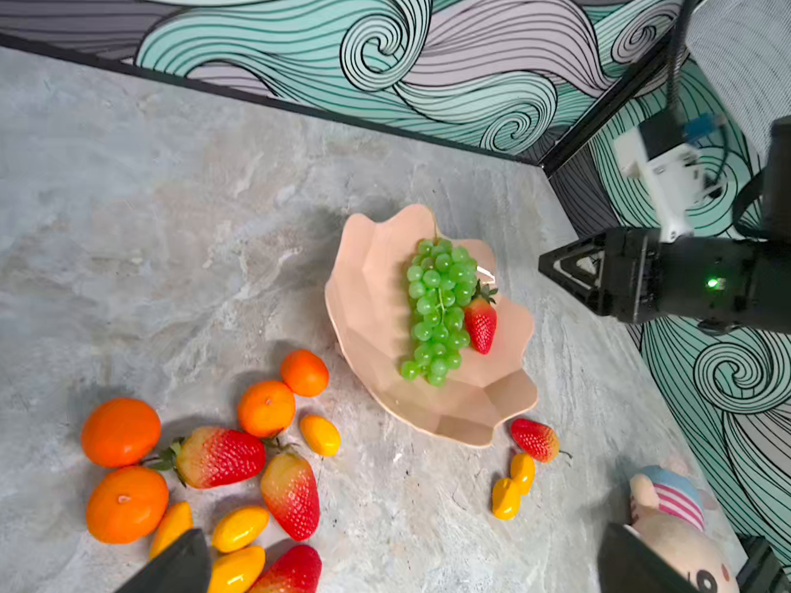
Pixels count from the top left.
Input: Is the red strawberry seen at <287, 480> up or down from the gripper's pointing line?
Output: down
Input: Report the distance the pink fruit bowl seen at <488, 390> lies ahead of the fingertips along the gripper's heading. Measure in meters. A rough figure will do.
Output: 0.29
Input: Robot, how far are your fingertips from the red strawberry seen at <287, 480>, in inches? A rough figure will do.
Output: 9
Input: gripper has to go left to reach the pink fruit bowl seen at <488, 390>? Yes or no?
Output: No
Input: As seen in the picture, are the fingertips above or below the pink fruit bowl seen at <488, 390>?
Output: Below
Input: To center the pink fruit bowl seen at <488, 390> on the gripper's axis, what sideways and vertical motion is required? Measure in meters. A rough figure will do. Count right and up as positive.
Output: 0.09, -0.18
